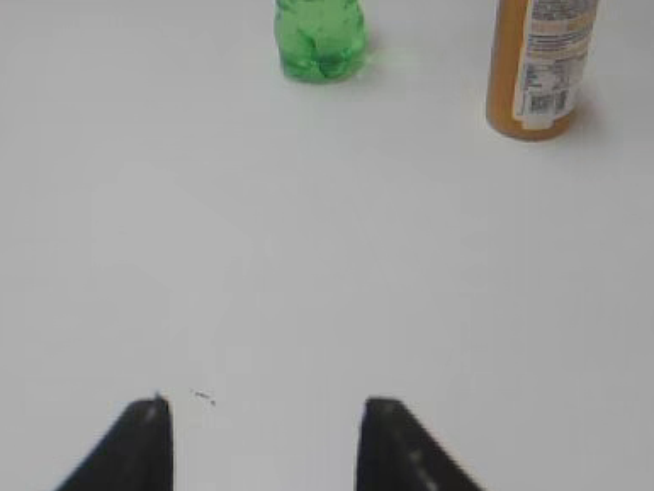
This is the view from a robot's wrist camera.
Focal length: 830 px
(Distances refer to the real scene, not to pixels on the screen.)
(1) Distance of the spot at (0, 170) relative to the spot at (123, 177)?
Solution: 8.0 centimetres
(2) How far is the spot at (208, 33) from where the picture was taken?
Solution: 60.7 centimetres
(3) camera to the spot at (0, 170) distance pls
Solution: 50.9 centimetres
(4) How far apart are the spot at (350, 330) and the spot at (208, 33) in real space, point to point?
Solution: 28.7 centimetres
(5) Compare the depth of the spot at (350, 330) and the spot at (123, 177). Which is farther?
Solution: The spot at (123, 177)
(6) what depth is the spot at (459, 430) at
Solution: 38.6 centimetres
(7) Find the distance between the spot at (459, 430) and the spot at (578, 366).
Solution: 6.8 centimetres
